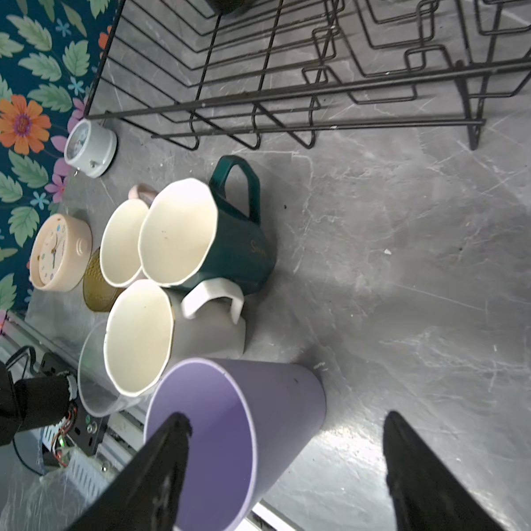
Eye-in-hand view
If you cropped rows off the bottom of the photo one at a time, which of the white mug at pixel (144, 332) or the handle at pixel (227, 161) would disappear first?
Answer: the white mug
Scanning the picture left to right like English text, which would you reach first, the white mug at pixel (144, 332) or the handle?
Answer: the white mug
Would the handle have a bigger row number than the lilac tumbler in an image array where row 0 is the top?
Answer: no
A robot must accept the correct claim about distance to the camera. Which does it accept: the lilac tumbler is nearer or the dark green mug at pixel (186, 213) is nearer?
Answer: the lilac tumbler is nearer
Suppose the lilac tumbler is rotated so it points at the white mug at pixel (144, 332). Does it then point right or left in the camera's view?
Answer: left
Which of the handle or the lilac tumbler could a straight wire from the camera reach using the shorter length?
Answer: the lilac tumbler
